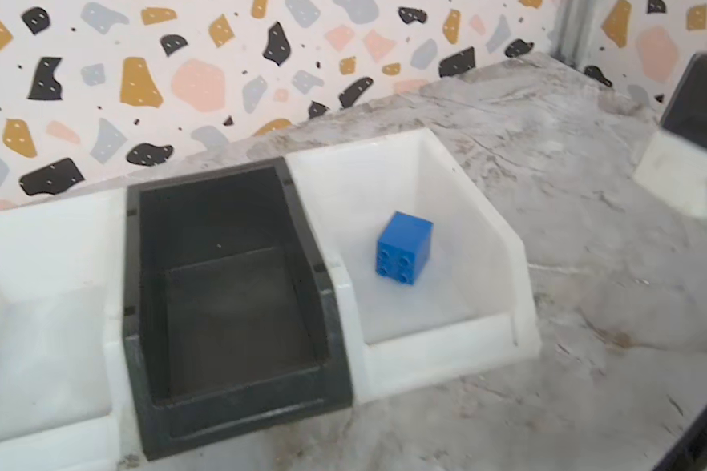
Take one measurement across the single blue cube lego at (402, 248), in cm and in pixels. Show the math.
Actual span ≈ 4.8 cm
Edge pixels: (392, 279), (413, 216)
Span in the image = √((413 − 392)² + (279 − 216)²) = 66 px
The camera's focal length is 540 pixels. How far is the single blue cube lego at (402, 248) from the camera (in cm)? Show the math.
Distance = focal length × actual span / span in the image = 540 × 4.8 / 66 = 39.3 cm
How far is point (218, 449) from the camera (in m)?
0.33
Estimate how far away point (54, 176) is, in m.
0.56
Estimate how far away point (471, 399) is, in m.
0.34
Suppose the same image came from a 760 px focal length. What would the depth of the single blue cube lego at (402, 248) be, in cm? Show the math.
Distance = focal length × actual span / span in the image = 760 × 4.8 / 66 = 55.3 cm
